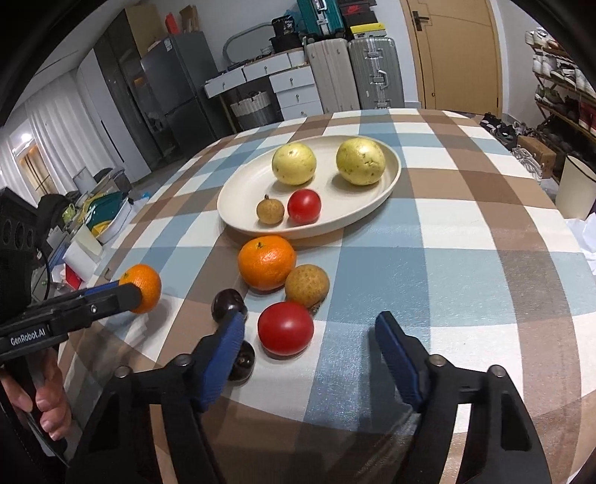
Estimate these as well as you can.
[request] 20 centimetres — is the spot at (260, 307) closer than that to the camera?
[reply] Yes.
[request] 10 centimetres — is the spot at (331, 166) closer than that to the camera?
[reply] No.
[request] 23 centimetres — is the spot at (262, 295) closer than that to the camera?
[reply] Yes.
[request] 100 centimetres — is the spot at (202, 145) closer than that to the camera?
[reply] No.
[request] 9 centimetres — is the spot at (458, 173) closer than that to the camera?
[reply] No.
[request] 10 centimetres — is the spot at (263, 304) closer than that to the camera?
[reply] No.
